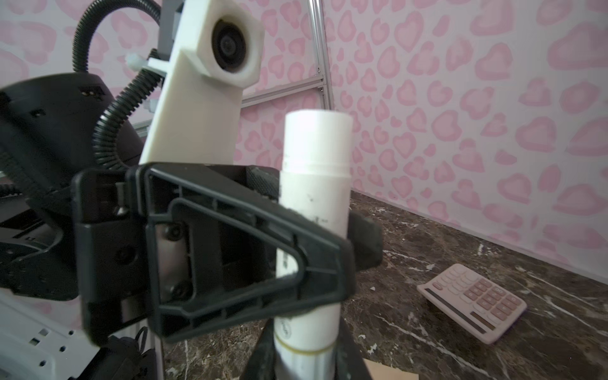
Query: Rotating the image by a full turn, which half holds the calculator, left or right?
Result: right
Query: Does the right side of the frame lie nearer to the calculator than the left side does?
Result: yes
